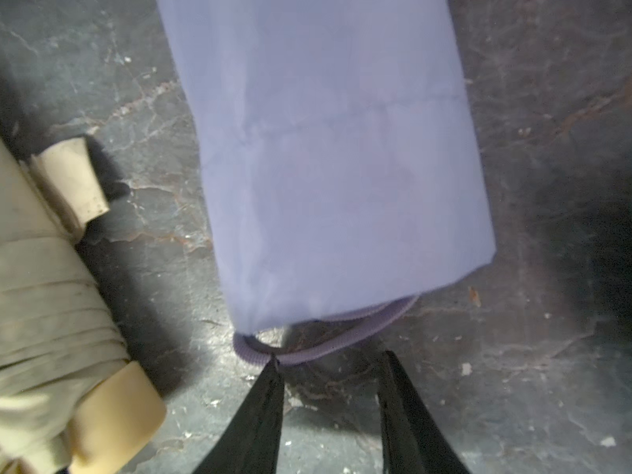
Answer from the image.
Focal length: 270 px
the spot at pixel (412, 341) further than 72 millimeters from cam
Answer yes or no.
Yes.
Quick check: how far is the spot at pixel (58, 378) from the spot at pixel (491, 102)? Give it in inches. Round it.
6 inches.
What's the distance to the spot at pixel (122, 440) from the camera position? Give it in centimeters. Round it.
9 centimeters.
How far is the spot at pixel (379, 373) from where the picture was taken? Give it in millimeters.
100 millimeters.
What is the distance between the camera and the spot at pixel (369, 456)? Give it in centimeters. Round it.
10 centimeters.
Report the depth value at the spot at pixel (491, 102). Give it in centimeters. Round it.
8 centimeters.
